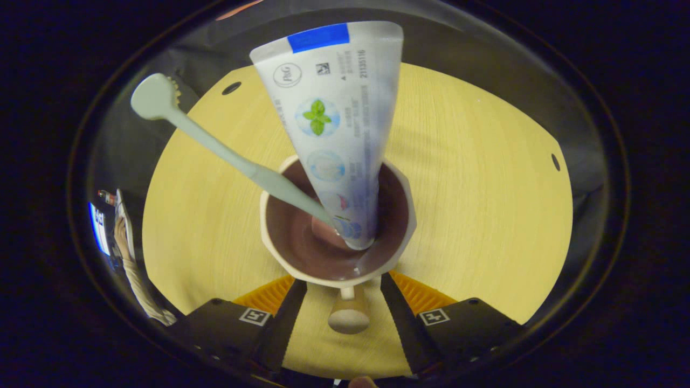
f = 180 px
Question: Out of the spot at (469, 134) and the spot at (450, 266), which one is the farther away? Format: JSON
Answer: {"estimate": "spot at (469, 134)"}

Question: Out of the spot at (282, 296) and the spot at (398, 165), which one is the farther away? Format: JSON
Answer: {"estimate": "spot at (398, 165)"}

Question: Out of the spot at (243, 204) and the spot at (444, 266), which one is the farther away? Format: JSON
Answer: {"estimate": "spot at (243, 204)"}

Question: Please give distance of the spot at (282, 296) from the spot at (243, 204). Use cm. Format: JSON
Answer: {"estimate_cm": 14.8}

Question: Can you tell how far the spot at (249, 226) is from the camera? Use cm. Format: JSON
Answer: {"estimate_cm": 18.6}

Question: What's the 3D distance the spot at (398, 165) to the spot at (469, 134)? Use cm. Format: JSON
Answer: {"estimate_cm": 14.8}

